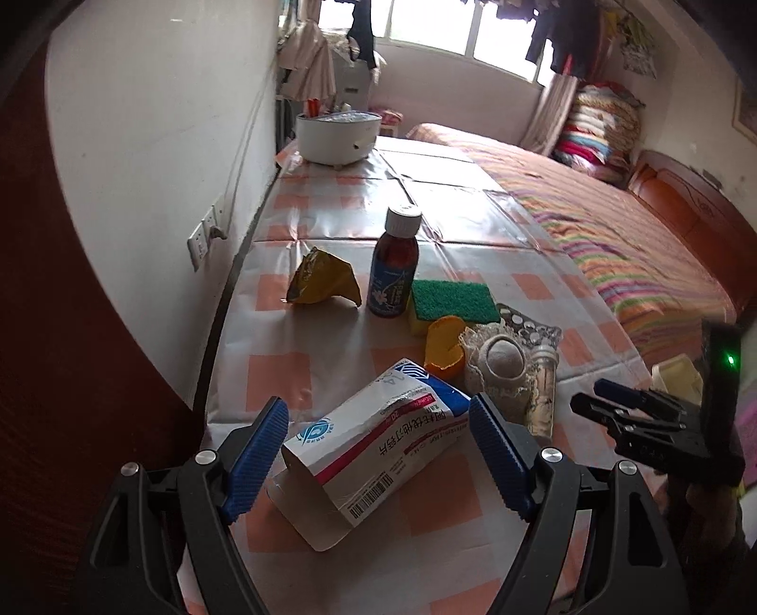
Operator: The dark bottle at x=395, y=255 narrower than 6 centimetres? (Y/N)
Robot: Y
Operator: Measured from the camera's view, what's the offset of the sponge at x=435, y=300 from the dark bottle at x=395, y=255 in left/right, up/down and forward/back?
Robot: 4.1 centimetres right, then 3.6 centimetres down, then 3.6 centimetres forward
